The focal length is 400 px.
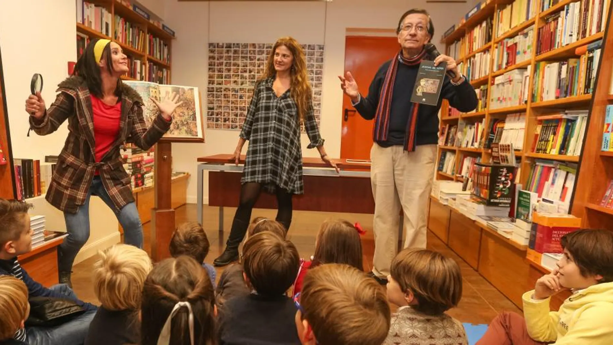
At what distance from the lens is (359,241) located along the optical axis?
65.1 inches

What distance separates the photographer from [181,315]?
0.86 metres

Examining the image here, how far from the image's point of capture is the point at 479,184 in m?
2.91

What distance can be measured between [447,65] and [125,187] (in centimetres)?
180

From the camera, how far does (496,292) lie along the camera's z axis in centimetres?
255

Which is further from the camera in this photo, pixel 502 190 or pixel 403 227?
pixel 403 227

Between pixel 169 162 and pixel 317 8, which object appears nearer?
pixel 169 162

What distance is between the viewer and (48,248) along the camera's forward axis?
2150mm

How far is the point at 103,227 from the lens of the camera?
3.04m

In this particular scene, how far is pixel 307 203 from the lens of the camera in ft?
11.8

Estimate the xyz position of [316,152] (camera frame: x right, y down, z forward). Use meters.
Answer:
(0.13, -0.27, 5.36)

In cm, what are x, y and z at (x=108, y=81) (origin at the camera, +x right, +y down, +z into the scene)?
(-103, -47, 205)

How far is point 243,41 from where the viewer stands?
5.12 meters

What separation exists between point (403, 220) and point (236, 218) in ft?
5.35

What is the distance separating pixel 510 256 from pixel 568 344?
1.46 m

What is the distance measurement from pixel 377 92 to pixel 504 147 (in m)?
1.15

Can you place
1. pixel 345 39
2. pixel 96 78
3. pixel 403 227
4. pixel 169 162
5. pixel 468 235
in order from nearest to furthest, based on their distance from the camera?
1. pixel 96 78
2. pixel 169 162
3. pixel 468 235
4. pixel 403 227
5. pixel 345 39

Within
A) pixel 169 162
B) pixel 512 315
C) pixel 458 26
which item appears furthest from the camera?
pixel 458 26

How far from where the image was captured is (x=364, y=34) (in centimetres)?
526

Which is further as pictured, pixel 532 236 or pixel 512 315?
pixel 532 236

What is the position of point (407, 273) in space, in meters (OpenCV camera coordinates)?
(0.30, 0.30, 1.16)

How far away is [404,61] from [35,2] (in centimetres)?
245

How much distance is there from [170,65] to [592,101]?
472 cm
